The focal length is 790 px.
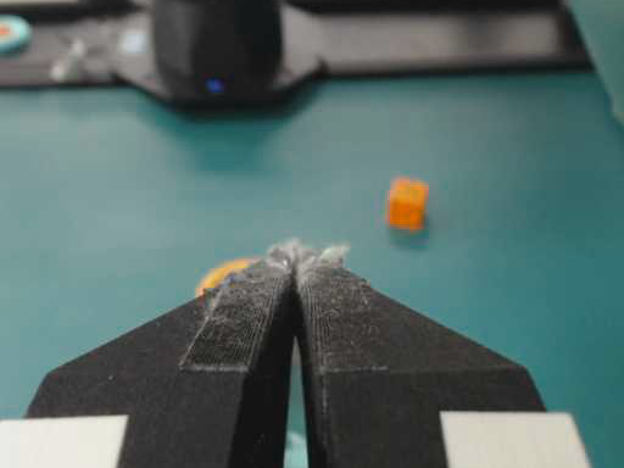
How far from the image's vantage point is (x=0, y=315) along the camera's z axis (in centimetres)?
46.7

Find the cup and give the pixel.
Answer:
(223, 272)

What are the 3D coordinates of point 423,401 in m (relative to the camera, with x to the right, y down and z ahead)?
(0.012, 0.018, 0.084)

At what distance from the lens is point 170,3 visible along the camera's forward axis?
1.917ft

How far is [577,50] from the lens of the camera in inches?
26.95

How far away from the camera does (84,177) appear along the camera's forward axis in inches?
22.21

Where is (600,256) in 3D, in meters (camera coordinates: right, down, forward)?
(0.186, 0.015, 0.511)

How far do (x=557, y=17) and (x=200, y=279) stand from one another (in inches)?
17.51

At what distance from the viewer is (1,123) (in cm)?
60.9

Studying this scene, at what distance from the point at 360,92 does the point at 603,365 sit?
0.304m

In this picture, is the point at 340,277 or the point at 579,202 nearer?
the point at 340,277

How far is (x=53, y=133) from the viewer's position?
1.974 feet

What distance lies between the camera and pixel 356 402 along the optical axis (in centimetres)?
8.7

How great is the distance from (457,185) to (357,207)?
0.249 ft

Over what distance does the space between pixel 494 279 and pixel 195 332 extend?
1.342ft

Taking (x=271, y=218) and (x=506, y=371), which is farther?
(x=271, y=218)

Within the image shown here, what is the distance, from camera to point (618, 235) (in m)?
0.526
